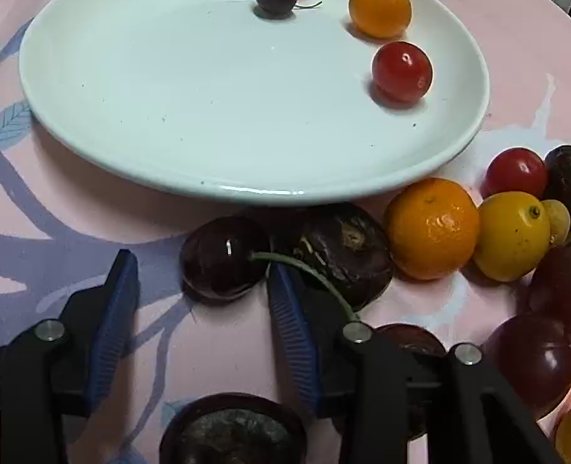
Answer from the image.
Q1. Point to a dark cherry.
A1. [223, 267]

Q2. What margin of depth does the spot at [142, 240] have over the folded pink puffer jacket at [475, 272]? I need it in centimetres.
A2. not in this picture

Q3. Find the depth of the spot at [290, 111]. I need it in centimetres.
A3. 17.6 cm

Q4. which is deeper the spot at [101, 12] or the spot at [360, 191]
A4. the spot at [101, 12]

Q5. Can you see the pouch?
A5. no

